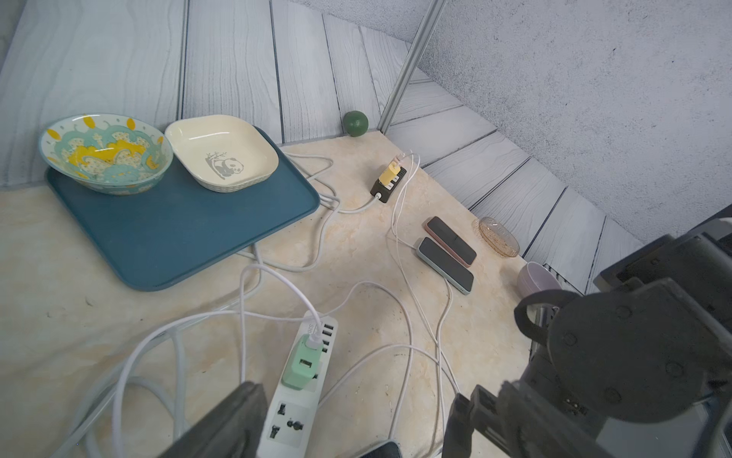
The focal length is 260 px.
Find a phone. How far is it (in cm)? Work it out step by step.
Location: (433, 255)
Endpoints: (420, 243), (471, 286)
Span in pixels = √((471 - 420)² + (286 - 243)²) = 67 px
Physical span ≈ 14.1 cm
Depth = focal length × physical span / span in pixels = 260 × 14.1 / 67 = 54.7 cm
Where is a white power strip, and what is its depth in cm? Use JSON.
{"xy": [293, 406], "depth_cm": 27.3}
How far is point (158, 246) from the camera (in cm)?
32.6
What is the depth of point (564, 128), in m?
0.756
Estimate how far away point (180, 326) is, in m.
0.291
